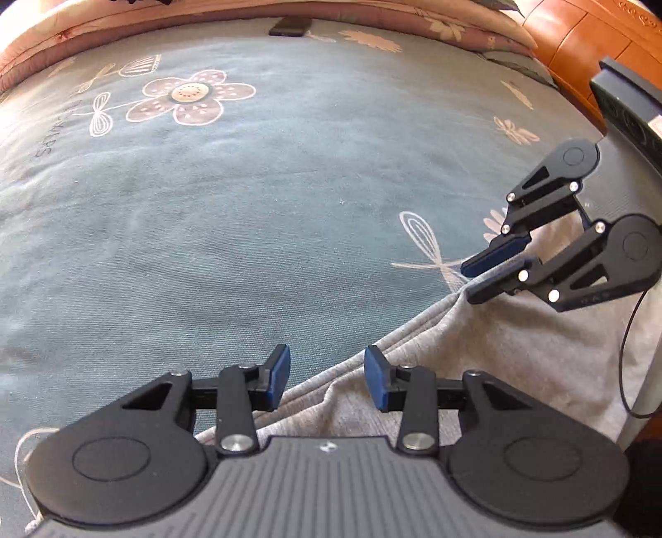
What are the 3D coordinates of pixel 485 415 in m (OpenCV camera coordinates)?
(0.040, 0.034, 0.065)

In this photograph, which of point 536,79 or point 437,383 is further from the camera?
point 536,79

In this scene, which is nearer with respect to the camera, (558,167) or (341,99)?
(558,167)

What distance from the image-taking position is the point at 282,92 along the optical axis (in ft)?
1.18

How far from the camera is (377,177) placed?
297 mm

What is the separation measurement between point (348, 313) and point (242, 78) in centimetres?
37.7

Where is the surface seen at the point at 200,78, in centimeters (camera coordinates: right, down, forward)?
(-19.0, -29.9, 36.0)

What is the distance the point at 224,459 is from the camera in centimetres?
5.3

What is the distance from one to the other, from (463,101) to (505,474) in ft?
1.95

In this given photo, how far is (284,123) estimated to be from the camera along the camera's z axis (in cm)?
32.1

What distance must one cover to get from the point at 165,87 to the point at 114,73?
0.583 feet

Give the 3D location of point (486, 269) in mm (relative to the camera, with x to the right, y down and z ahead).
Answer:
(130, -8, 229)

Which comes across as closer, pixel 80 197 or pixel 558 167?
pixel 558 167

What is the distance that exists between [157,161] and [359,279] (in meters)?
0.23

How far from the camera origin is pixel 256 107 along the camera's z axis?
333 millimetres

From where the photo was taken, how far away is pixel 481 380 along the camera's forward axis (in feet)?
0.29

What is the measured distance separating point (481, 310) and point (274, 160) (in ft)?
0.77

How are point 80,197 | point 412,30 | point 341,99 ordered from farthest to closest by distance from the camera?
point 412,30 → point 341,99 → point 80,197

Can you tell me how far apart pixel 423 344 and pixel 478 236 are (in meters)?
0.15

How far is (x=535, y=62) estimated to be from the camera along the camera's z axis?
77.4cm

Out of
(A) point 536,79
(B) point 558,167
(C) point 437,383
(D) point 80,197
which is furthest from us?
(A) point 536,79

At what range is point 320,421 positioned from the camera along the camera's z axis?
17.4 centimetres

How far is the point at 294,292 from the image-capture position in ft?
0.73
